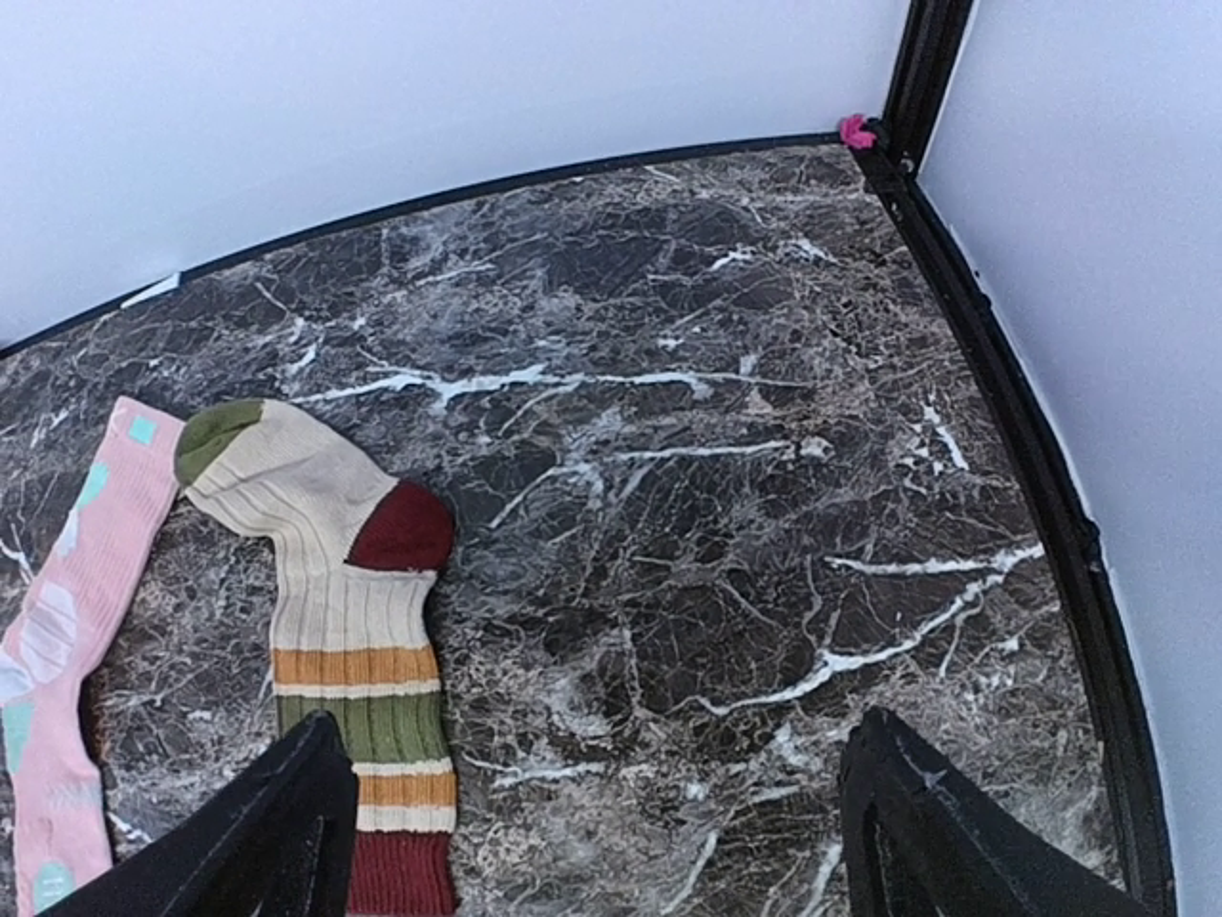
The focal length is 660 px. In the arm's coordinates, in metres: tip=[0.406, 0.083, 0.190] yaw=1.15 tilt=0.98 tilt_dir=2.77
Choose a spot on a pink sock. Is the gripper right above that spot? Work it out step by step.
Pink sock: at (79, 597)
Going straight down, the gripper lands at: (630, 799)
Offset right in the image: about -0.313 m
Offset up in the image: about 0.077 m
Image right, in the arm's axes = (cos(yaw), sin(yaw)) = (cos(1.15), sin(1.15)) = (0.408, 0.913)
Image up, in the arm's axes = (-sin(yaw), cos(yaw)) = (-0.913, 0.408)
Move = offset right * image right + offset up * image up = -0.313 * (0.408, 0.913) + 0.077 * (-0.913, 0.408) = (-0.198, -0.254) m
New position = tip + move = (0.406, 0.083) + (-0.198, -0.254) = (0.208, -0.171) m
Length of the move = sqrt((-0.198)^2 + (-0.254)^2) = 0.322 m
Lined up (within 0.02 m)? 0.322 >= 0.02, so no
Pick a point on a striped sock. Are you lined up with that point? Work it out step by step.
Striped sock: at (363, 539)
Going straight down, the gripper lands at: (630, 799)
Offset right in the image: about -0.122 m
Offset up in the image: about 0.114 m
Image right, in the arm's axes = (cos(yaw), sin(yaw)) = (cos(1.15), sin(1.15)) = (0.408, 0.913)
Image up, in the arm's axes = (-sin(yaw), cos(yaw)) = (-0.913, 0.408)
Move = offset right * image right + offset up * image up = -0.122 * (0.408, 0.913) + 0.114 * (-0.913, 0.408) = (-0.154, -0.065) m
New position = tip + move = (0.406, 0.083) + (-0.154, -0.065) = (0.252, 0.018) m
Length of the move = sqrt((-0.154)^2 + (-0.065)^2) = 0.167 m
Lined up (within 0.02 m)? 0.167 >= 0.02, so no
